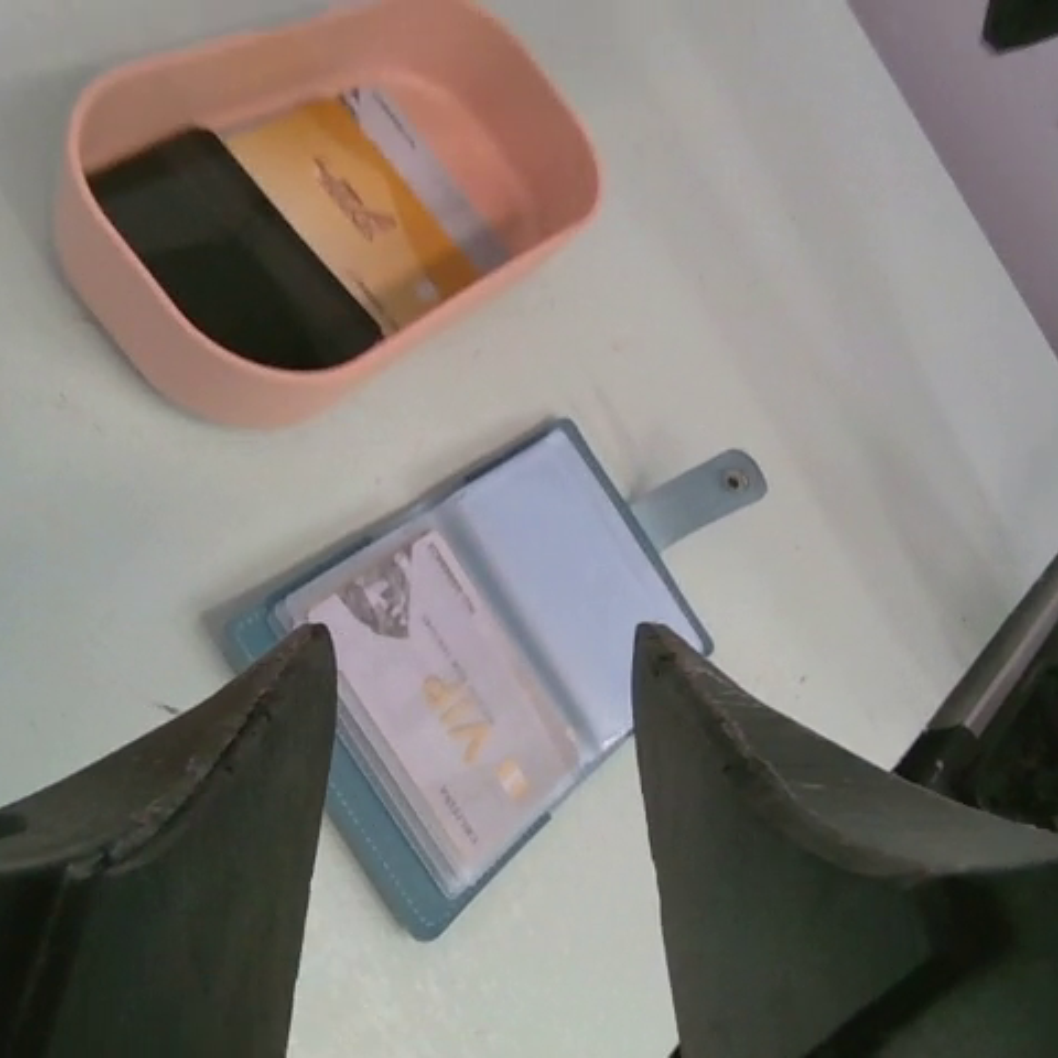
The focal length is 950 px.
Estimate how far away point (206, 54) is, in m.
0.268
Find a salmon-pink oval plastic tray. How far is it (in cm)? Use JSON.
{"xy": [426, 49], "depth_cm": 34.9}
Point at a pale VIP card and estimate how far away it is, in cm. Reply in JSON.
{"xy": [457, 717], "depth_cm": 27.6}
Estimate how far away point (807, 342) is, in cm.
46.2
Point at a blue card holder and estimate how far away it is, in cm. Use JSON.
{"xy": [543, 523], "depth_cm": 32.0}
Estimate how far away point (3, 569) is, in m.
0.234
